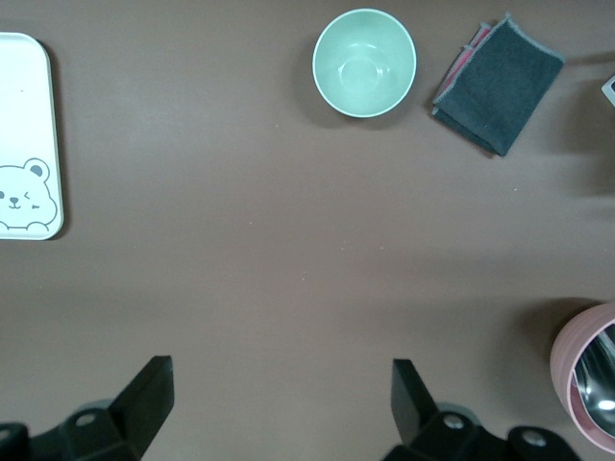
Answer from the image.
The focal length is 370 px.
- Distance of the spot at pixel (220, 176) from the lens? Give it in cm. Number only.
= 50.4
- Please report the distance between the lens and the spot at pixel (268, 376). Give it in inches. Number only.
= 21.7
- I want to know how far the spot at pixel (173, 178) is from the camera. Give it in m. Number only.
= 0.505
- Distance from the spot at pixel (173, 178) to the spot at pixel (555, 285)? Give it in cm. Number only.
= 55.5
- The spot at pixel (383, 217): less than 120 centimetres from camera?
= Yes.
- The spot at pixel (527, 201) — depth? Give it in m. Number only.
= 0.503
